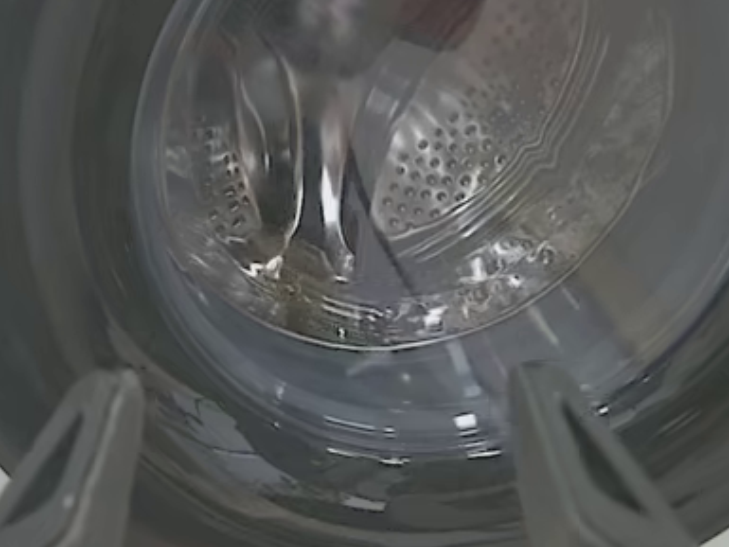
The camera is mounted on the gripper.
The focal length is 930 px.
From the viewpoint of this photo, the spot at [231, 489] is 17.4 inches away.
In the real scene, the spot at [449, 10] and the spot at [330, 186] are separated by 3.9 inches, point to point.
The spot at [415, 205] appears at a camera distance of 17.9 inches.
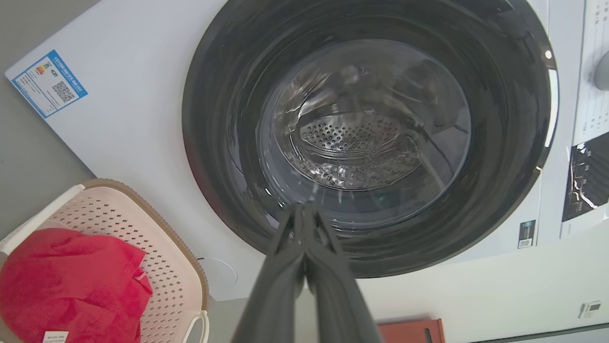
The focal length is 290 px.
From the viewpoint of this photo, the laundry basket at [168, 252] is 17.5 inches away.
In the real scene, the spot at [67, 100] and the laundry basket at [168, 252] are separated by 10.3 inches, point to point.
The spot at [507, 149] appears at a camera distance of 14.2 inches.
